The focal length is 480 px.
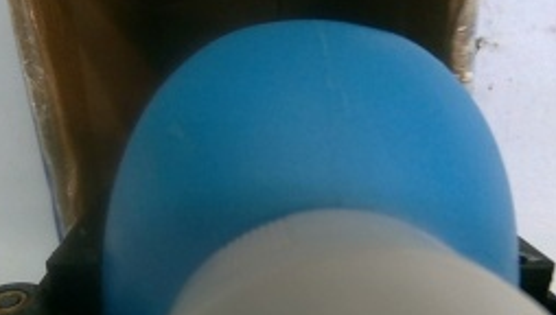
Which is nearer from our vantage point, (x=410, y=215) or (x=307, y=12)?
(x=410, y=215)

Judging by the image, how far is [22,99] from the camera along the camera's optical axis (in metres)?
0.267

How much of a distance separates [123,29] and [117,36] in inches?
0.47

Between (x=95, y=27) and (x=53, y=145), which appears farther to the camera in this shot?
(x=95, y=27)

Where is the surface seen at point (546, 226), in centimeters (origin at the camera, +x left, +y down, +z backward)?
(-15.6, 4.1, -29.2)

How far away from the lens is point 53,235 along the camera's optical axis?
278 mm

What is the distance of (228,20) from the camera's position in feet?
0.841

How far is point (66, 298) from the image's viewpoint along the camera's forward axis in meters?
0.087

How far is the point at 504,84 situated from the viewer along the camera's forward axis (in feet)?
0.911

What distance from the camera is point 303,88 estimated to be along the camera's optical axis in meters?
0.086

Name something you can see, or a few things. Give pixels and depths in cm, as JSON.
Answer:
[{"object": "blue bottle", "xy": [311, 178], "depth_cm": 7.9}]

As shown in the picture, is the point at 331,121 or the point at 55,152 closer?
the point at 331,121

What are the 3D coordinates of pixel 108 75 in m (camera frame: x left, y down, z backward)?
(0.055, -0.027, -0.151)

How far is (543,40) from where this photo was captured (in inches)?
10.85

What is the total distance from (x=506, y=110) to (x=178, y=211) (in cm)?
24.8

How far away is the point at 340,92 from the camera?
86 mm

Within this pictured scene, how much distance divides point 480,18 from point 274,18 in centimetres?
11.0
